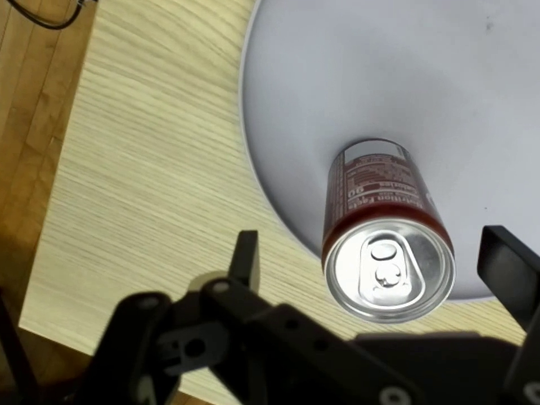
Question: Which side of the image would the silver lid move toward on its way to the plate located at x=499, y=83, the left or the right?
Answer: right

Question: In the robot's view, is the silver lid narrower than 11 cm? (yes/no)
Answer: yes

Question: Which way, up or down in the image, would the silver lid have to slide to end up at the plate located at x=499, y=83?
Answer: up

